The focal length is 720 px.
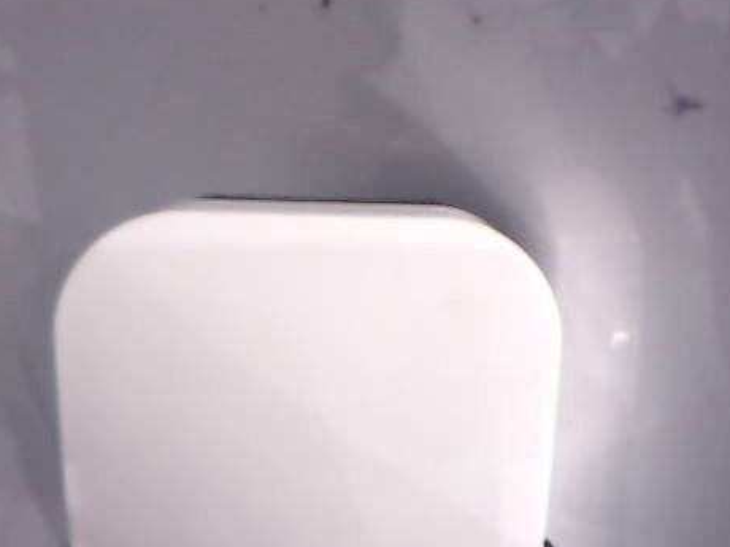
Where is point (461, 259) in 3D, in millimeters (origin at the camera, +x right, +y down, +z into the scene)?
(12, -2, 87)

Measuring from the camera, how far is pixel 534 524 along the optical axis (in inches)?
3.69

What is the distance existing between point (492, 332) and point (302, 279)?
0.96 inches

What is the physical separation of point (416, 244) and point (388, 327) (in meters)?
0.011

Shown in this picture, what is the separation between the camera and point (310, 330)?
8.8 cm

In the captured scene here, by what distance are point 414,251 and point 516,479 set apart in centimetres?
3.3

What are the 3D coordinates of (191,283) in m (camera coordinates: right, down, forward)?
(-0.020, 0.001, 0.086)

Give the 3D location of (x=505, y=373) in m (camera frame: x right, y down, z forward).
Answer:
(0.018, 0.013, 0.090)

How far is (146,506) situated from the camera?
0.299 feet

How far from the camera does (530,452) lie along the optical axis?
92mm

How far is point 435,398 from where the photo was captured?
0.298 feet

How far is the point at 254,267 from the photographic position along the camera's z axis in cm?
8.6

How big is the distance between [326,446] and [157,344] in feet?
0.080

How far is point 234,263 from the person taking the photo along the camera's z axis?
0.086m

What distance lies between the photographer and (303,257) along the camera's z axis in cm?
8.6

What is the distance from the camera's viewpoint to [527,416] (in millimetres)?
92
